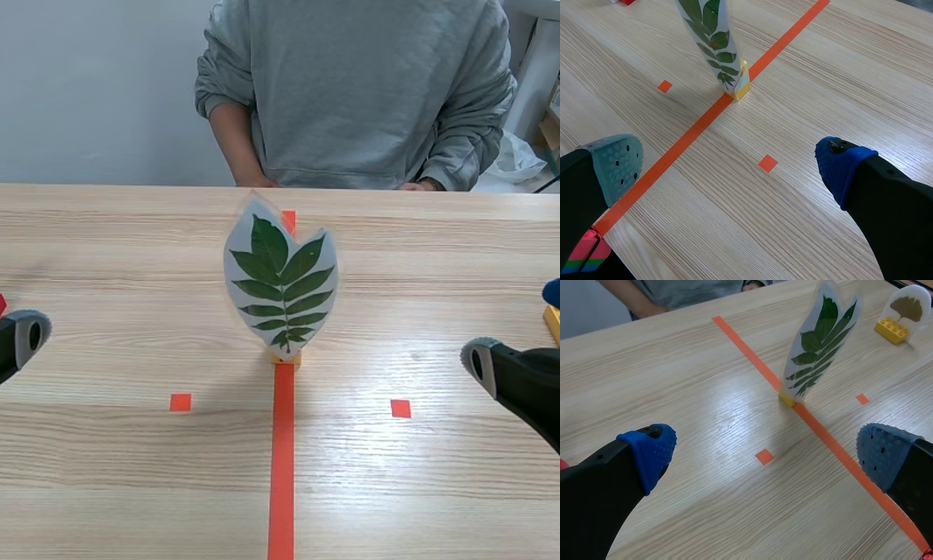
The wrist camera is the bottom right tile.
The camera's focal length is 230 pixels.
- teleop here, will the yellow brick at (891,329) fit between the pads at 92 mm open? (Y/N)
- Y
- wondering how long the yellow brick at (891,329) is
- Roughly 67 mm
